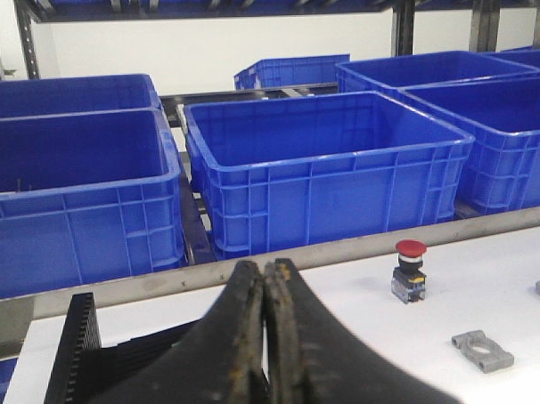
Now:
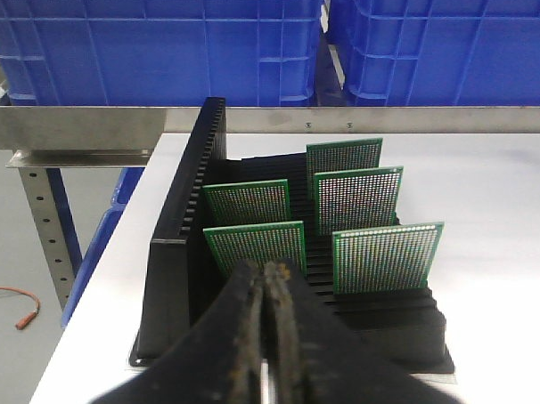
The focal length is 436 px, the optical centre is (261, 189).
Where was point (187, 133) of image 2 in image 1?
[60, 316]
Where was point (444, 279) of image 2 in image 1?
out of view
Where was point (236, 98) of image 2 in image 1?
[108, 271]
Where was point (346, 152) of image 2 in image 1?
hidden
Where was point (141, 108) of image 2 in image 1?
[5, 300]
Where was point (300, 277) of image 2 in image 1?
on the gripper
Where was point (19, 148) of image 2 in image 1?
out of view
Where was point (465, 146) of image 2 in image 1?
[322, 280]
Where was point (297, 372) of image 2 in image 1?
on the gripper
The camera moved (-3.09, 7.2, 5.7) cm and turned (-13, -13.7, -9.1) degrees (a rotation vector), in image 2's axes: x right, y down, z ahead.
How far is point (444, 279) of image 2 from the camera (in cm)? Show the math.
In image 1: out of view, so can't triangulate
Depth ~ 35.8 cm
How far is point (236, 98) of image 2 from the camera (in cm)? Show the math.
In image 1: (108, 271)
Lens distortion: small
Without the rotation = (108, 271) rotated by (13, 13.7, 9.1) degrees = (216, 154)
Disparity in y = 154 - 98 = 56 px
Pixels from centre = 154 - 189 = -35 px
Depth = (focal length * move down - pixels from centre * move ahead) / disparity = (436 * 7.2 - (-35) * 5.7) / 56 = (3139.2 - (-199.5)) / 56 = 3338.7 / 56 = 59.6 cm
